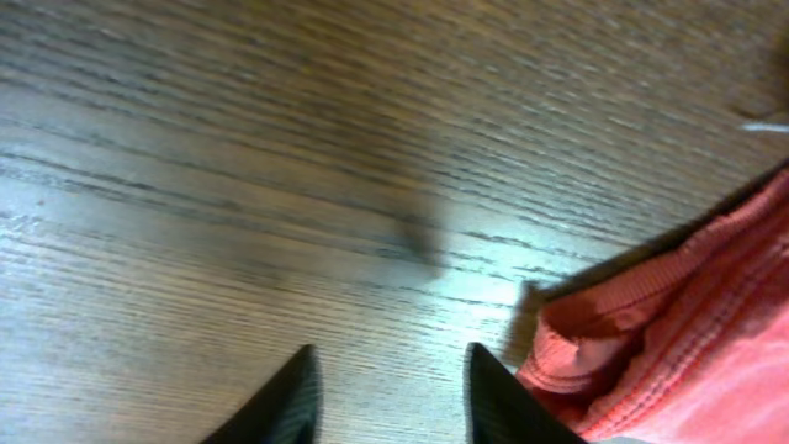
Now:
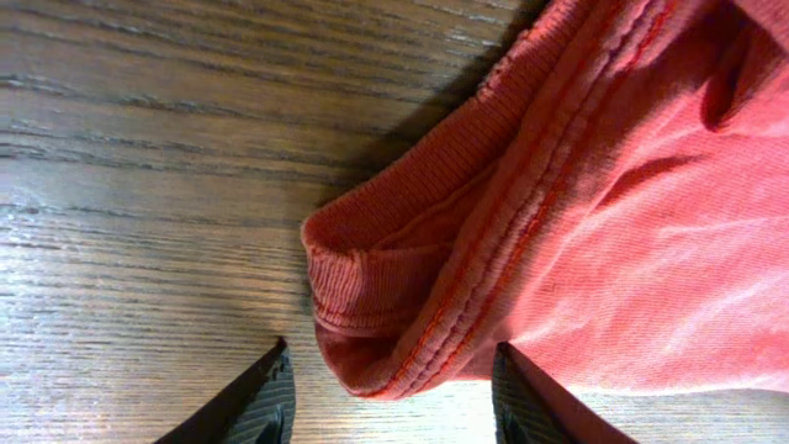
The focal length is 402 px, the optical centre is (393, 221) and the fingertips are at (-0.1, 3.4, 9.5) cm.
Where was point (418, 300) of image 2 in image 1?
[610, 373]
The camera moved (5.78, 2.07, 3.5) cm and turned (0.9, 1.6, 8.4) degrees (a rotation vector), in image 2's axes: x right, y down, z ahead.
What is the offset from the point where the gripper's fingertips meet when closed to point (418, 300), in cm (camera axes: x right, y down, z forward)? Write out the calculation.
Same point in image 1: (610, 373)
Lens distortion: small
Corrected for the turn = (610, 373) rotated by (-0.9, -1.6, -8.4) degrees = (617, 346)
Parallax in x = 617 - 418 = 199 px
Pixels from centre = 617 - 393 = 224 px
Depth = (focal length · move right - pixels from centre · move ahead) / parallax = (402 · 5.78 - 224 · 3.5) / 199 = (2323.56 - 784) / 199 = 1539.56 / 199 = 7.7 cm
Right of the camera = (x - centre x) · depth / focal length = (418 - 393) · 7.7 / 402 = 0.5 cm
Down from the camera = (y - centre y) · depth / focal length = (300 - 221) · 7.7 / 402 = 1.5 cm
From the fingertips = (right, down, depth) - fingertips = (0.5, 1.5, 7.7) - (-0.1, 3.4, 9.5) = (0.6, -1.9, -1.8) cm
Between the fingers? no
